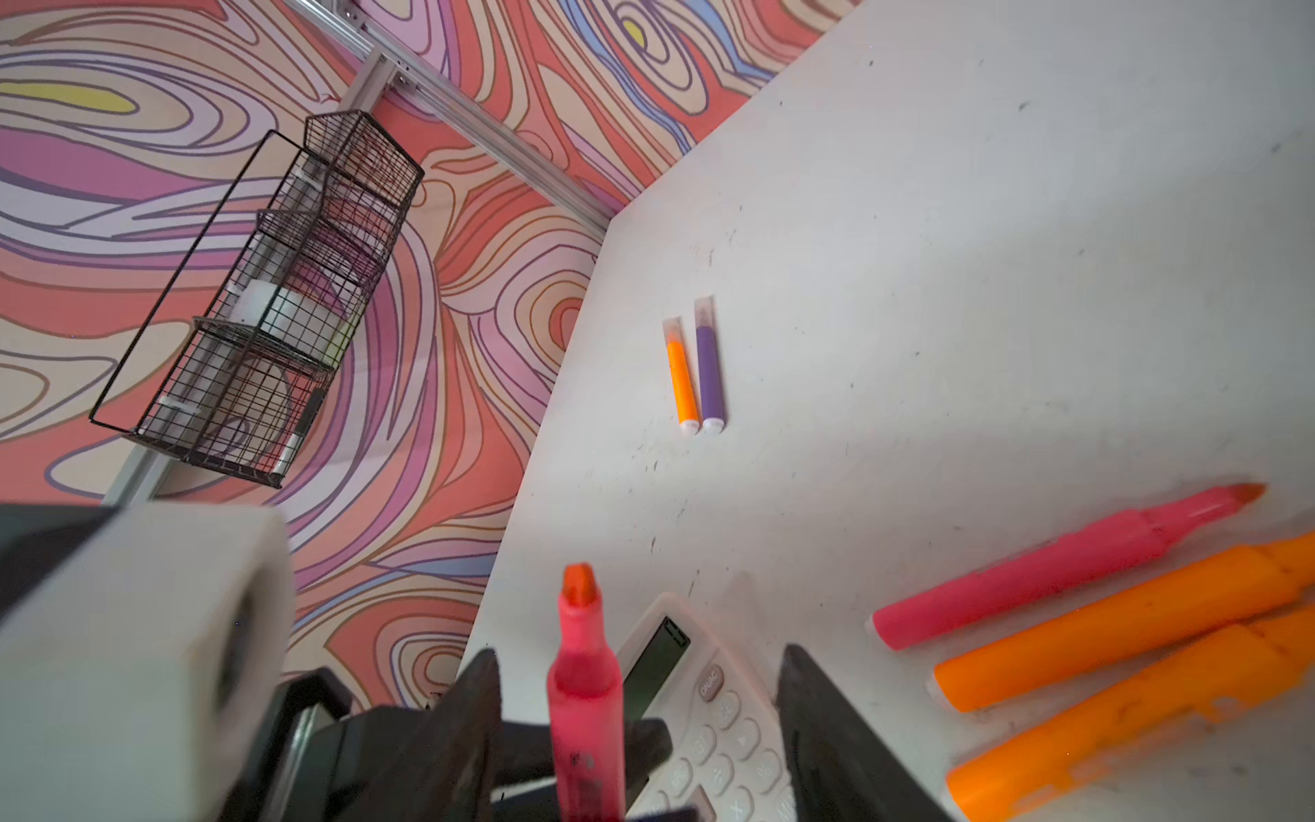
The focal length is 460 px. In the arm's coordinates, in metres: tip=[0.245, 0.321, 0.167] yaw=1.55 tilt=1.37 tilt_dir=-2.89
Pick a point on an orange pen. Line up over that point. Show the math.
Orange pen: at (997, 777)
Going straight down, the gripper lands at: (625, 672)
Offset right in the picture ≈ 0.009 m
Offset up in the picture ≈ -0.008 m
Picture right, in the arm's axes = (cos(yaw), sin(yaw)) = (cos(1.55), sin(1.55)) = (0.021, 1.000)
Picture up, in the arm's axes = (-sin(yaw), cos(yaw)) = (-1.000, 0.021)
Move = offset right × picture right + offset up × picture up = 0.009 × (0.021, 1.000) + (-0.008) × (-1.000, 0.021) = (0.008, 0.009) m
Goal = tip + move = (0.245, 0.321) + (0.008, 0.009) = (0.253, 0.330) m
Distance to move = √(0.008² + 0.009²) = 0.012 m
Lined up before moving (within 0.02 m)? 0.012 < 0.02, so yes
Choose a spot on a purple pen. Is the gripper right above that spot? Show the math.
Purple pen: at (705, 329)
Going straight down, the gripper lands at: (625, 672)
Offset right in the picture ≈ -0.068 m (measured parallel to the ground, though from here the point appears right of the landing spot)
Offset up in the picture ≈ 0.289 m
Picture right, in the arm's axes = (cos(yaw), sin(yaw)) = (cos(1.55), sin(1.55)) = (0.021, 1.000)
Picture up, in the arm's axes = (-sin(yaw), cos(yaw)) = (-1.000, 0.021)
Move = offset right × picture right + offset up × picture up = -0.068 × (0.021, 1.000) + 0.289 × (-1.000, 0.021) = (-0.290, -0.062) m
Goal = tip + move = (0.245, 0.321) + (-0.290, -0.062) = (-0.045, 0.259) m
Distance to move = √((-0.290)² + (-0.062)²) = 0.297 m
Lined up (within 0.02 m)? 0.297 ≥ 0.02, so no
